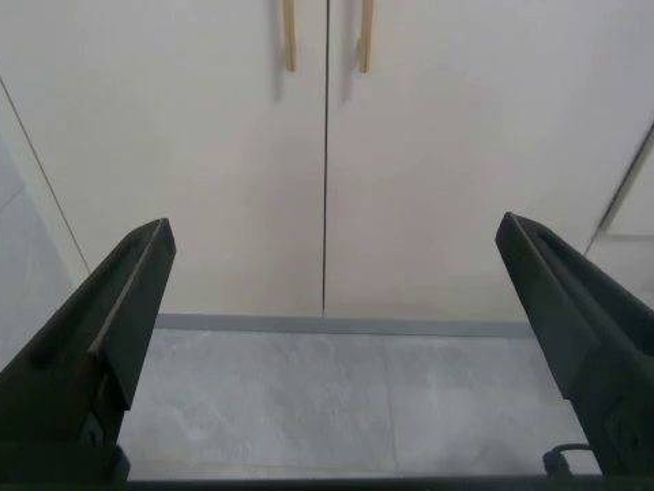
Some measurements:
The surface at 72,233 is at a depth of sixty-eight centimetres.
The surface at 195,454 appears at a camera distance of seventy-six centimetres.
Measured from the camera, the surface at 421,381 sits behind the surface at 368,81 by thirty-five centimetres.
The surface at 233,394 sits eighty-four centimetres from the camera.
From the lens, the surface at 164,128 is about fifty-six centimetres away.
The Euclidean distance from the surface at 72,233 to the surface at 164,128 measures twenty-seven centimetres.
